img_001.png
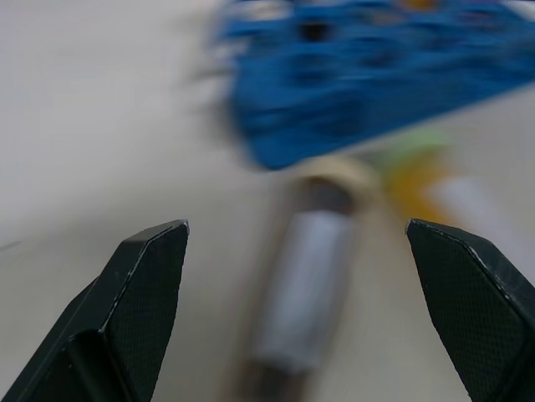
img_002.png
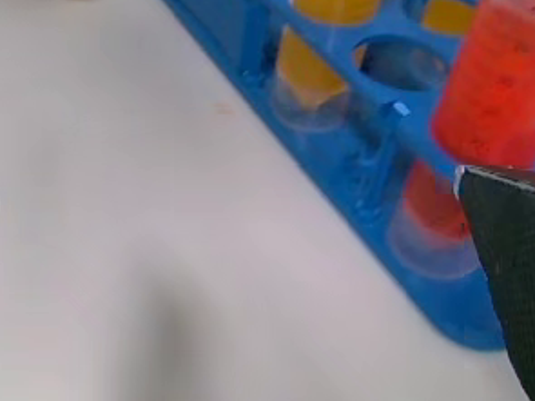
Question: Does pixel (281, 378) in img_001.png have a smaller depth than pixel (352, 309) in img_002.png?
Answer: yes

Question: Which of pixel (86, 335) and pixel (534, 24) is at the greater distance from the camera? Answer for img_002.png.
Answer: pixel (86, 335)

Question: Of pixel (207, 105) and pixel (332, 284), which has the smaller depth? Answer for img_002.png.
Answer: pixel (332, 284)

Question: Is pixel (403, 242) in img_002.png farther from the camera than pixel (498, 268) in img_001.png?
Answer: yes

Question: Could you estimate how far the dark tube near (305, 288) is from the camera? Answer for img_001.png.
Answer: 0.120 meters

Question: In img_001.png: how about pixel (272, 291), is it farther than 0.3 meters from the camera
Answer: no

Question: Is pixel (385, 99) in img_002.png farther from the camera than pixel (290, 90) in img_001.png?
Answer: yes

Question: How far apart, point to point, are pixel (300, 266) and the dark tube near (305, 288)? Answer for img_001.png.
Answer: 0.009 meters

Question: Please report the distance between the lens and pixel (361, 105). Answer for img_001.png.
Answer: 0.170 meters

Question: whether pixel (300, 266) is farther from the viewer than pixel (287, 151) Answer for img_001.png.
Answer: no

